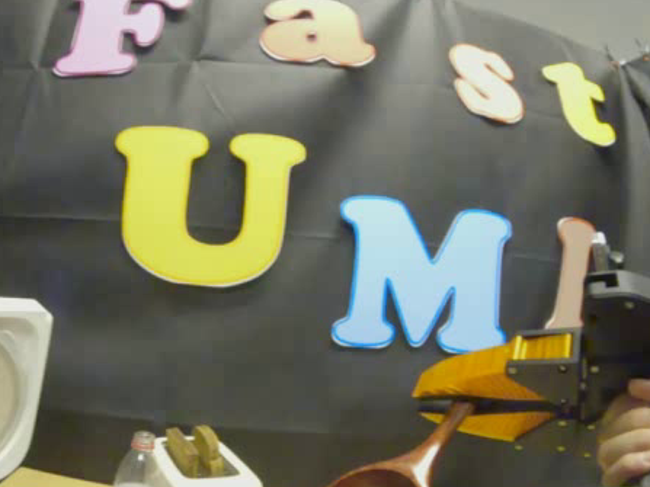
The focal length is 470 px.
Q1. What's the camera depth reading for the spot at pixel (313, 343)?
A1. About 34 inches.

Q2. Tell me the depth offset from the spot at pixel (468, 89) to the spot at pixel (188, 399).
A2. About -10 inches.

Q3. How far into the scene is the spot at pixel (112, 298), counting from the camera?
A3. About 30 inches.

